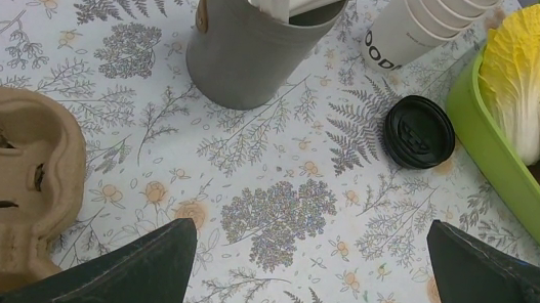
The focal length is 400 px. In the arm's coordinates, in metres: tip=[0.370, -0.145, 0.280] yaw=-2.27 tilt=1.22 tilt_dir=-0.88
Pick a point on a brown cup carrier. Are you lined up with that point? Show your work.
Brown cup carrier: at (40, 141)
Spot straight below the gripper: (192, 275)
Offset right in the picture ≈ -0.130 m
Offset up in the picture ≈ 0.089 m
Picture right, in the arm's axes = (cos(yaw), sin(yaw)) = (cos(-2.27), sin(-2.27)) = (-0.644, -0.765)
Picture up, in the arm's axes = (-sin(yaw), cos(yaw)) = (0.765, -0.644)
Move = offset right · picture right + offset up · picture up = -0.130 · (-0.644, -0.765) + 0.089 · (0.765, -0.644) = (0.152, 0.042) m
Goal = tip + move = (0.370, -0.145) + (0.152, 0.042) = (0.522, -0.103) m
Length of the move = √(0.152² + 0.042²) = 0.158 m
Lined up (within 0.02 m)? 0.158 ≥ 0.02, so no
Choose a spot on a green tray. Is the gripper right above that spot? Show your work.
Green tray: at (502, 167)
Spot straight below the gripper: (192, 275)
Offset right in the picture ≈ 0.366 m
Offset up in the picture ≈ 0.144 m
Picture right, in the arm's axes = (cos(yaw), sin(yaw)) = (cos(-2.27), sin(-2.27)) = (-0.644, -0.765)
Picture up, in the arm's axes = (-sin(yaw), cos(yaw)) = (0.765, -0.644)
Move = offset right · picture right + offset up · picture up = 0.366 · (-0.644, -0.765) + 0.144 · (0.765, -0.644) = (-0.126, -0.373) m
Goal = tip + move = (0.370, -0.145) + (-0.126, -0.373) = (0.244, -0.518) m
Length of the move = √((-0.126)² + (-0.373)²) = 0.394 m
Lined up (within 0.02 m)? 0.394 ≥ 0.02, so no
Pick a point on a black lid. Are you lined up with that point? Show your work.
Black lid: at (418, 130)
Spot straight below the gripper: (192, 275)
Offset right in the picture ≈ 0.254 m
Offset up in the picture ≈ 0.185 m
Picture right, in the arm's axes = (cos(yaw), sin(yaw)) = (cos(-2.27), sin(-2.27)) = (-0.644, -0.765)
Picture up, in the arm's axes = (-sin(yaw), cos(yaw)) = (0.765, -0.644)
Move = offset right · picture right + offset up · picture up = 0.254 · (-0.644, -0.765) + 0.185 · (0.765, -0.644) = (-0.022, -0.313) m
Goal = tip + move = (0.370, -0.145) + (-0.022, -0.313) = (0.348, -0.458) m
Length of the move = √((-0.022)² + (-0.313)²) = 0.314 m
Lined up (within 0.02 m)? 0.314 ≥ 0.02, so no
